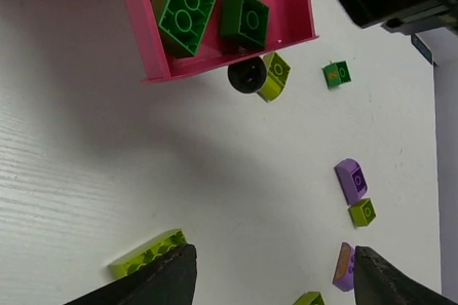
If the picture were reflected across its vertical centre line, is the dark green studded plastic brick near (244, 26) then to the right or left of the curved green lego near (162, 240)?
Answer:
Left
Tap the curved green lego near (162, 240) on its side farthest from the dark green studded plastic brick near (244, 26). Does it scoot left or right as the camera sees it?
Answer:
Right
